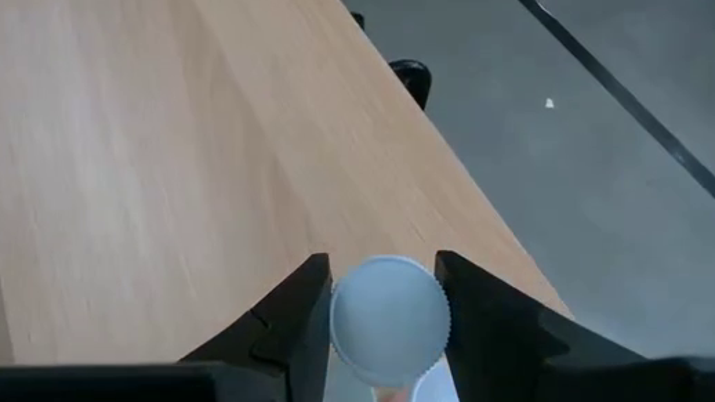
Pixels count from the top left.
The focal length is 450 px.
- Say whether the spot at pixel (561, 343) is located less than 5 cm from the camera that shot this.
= No.
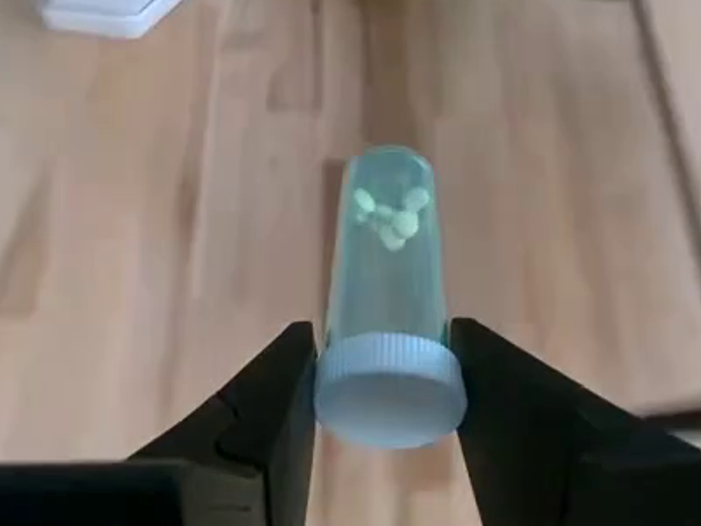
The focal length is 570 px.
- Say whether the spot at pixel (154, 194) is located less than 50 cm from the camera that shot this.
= Yes.
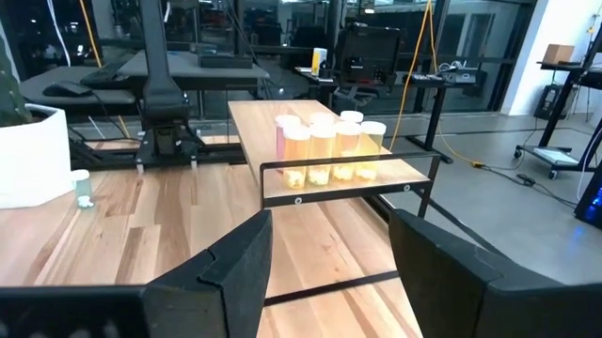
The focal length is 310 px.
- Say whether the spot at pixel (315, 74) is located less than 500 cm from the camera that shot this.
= Yes.
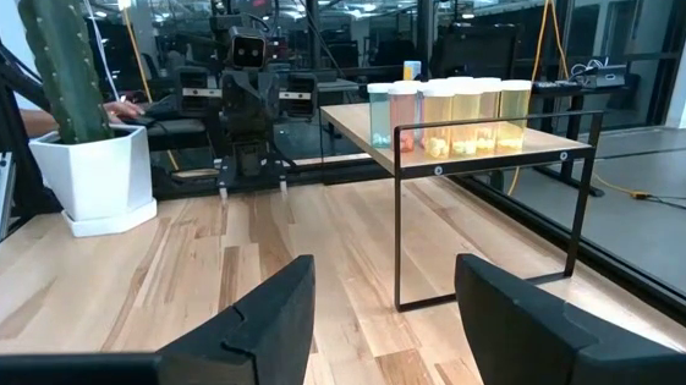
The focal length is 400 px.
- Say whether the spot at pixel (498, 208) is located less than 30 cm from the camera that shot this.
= No.
